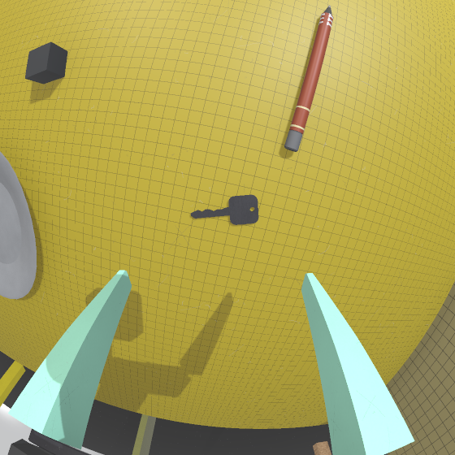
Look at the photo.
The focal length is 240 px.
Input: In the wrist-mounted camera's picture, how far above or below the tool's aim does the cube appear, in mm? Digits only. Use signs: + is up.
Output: +143
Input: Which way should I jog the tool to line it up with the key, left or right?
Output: right
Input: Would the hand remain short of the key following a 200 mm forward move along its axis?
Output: nope
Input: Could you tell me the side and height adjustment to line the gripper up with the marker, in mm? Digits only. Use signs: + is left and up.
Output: [-68, +107]
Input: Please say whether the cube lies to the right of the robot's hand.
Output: nope
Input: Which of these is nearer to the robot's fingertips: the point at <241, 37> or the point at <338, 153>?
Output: point at <338, 153>
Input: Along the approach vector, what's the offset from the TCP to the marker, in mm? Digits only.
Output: 95
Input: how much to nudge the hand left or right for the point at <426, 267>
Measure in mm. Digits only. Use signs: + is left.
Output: -251
